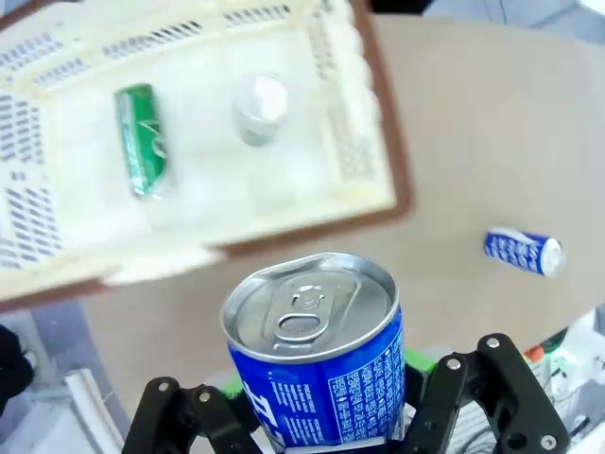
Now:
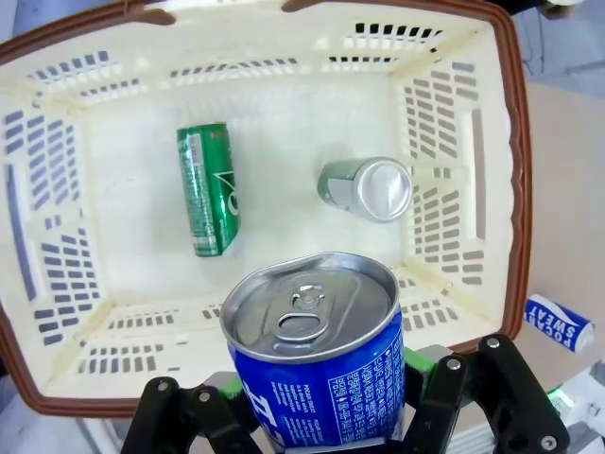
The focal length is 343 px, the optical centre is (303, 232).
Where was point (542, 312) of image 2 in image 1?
[501, 240]
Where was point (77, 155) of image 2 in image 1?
[41, 130]
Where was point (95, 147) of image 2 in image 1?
[56, 123]
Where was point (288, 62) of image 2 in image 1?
[194, 27]
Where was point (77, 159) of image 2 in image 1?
[42, 132]
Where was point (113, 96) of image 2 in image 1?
[67, 79]
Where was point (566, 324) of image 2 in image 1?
[527, 245]
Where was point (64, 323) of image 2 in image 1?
[23, 257]
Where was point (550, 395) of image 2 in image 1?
[551, 352]
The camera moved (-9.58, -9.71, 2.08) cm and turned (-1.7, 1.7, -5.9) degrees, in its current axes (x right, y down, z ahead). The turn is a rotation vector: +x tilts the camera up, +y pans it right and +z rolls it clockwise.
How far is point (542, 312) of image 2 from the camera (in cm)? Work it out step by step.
In image 1: (501, 240)
Lens distortion: too large to triangulate
Estimated depth: about 42.5 cm
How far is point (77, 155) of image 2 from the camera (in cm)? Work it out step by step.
In image 1: (41, 130)
Lens distortion: too large to triangulate
Estimated depth: about 31.1 cm
